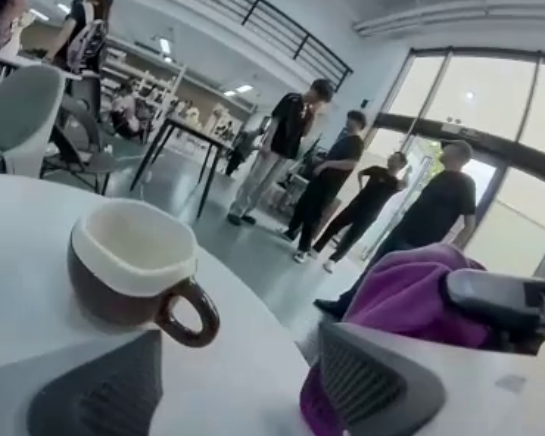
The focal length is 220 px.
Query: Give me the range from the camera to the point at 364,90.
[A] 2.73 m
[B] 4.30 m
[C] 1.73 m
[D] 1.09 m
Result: B
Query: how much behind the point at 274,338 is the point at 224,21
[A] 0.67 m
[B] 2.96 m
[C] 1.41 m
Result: B
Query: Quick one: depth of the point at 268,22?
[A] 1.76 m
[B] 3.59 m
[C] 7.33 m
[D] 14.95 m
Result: B
